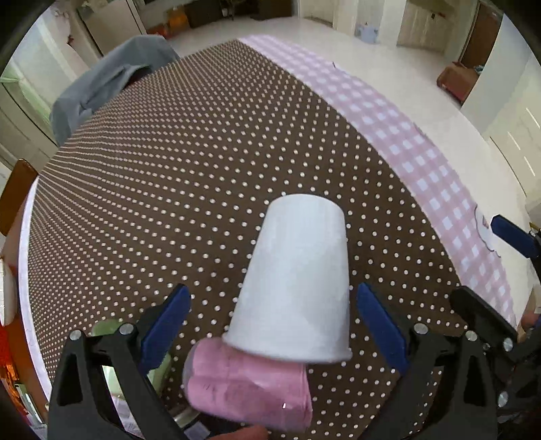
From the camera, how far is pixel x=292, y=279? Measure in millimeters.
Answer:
96 millimeters
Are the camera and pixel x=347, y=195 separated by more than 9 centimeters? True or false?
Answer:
true
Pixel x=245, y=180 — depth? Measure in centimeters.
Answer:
18.3 centimeters
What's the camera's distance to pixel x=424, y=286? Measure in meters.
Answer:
0.138 meters
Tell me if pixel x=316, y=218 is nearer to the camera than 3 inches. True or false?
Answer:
false
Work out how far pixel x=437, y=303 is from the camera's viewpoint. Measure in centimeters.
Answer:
13.1 centimeters
